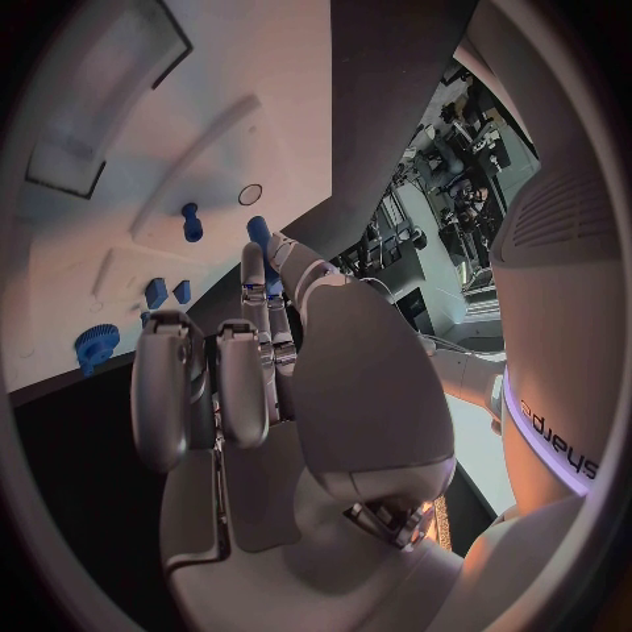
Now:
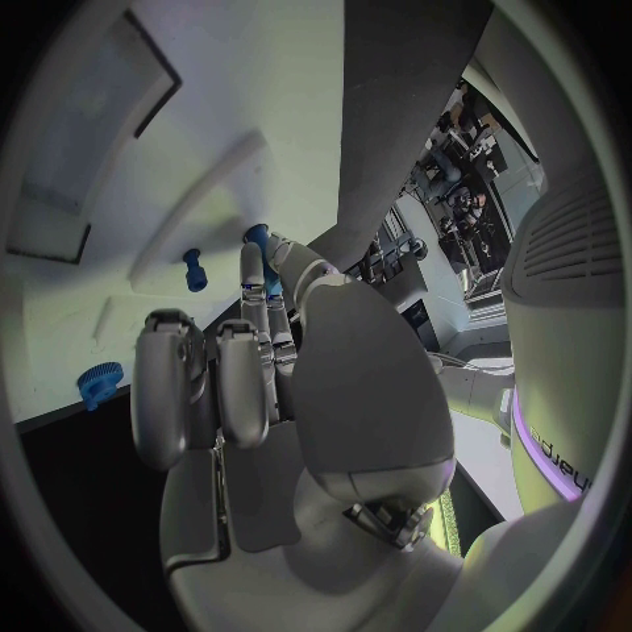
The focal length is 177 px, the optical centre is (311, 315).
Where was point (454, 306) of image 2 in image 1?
[452, 298]
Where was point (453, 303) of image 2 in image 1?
[451, 295]
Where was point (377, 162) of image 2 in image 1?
[369, 135]
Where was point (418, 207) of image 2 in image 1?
[419, 196]
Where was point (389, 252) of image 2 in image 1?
[387, 238]
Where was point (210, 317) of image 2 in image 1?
[206, 283]
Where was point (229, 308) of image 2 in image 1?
[226, 276]
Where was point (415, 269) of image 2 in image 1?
[413, 257]
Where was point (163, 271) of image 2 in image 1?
[163, 224]
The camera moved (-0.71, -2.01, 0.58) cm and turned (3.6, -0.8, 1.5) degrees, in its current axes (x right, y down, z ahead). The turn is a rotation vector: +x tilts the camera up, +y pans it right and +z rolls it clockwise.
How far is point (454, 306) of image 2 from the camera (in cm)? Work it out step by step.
Same point in image 1: (452, 298)
Lens distortion: too large to triangulate
Estimated depth: about 266.1 cm
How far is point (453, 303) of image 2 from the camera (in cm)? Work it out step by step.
Same point in image 1: (451, 295)
Lens distortion: too large to triangulate
Estimated depth: about 266.1 cm
